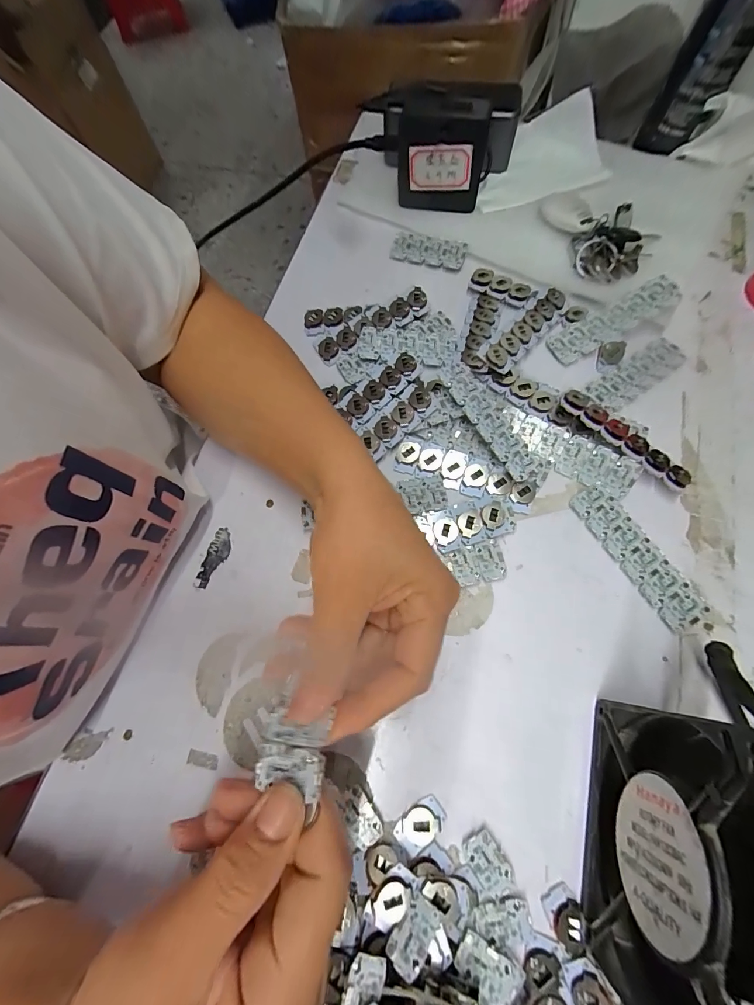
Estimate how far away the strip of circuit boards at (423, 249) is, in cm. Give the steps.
Edge pixels: (392, 244), (465, 258)
Physical size ≈ 7.3 cm
Size in pixels = √((465 − 392)² + (258 − 244)²) = 74 px
Focal length ≈ 380 px
Depth = focal length × physical size ÷ size in pixels = 380 × 7.3 ÷ 74 = 37.5 cm
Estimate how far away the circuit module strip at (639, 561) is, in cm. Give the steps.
Edge pixels: (582, 489), (697, 626)
Physical size ≈ 12.7 cm
Size in pixels = √((697 − 582)² + (626 − 489)²) = 179 px
Depth = focal length × physical size ÷ size in pixels = 380 × 12.7 ÷ 179 = 27.0 cm
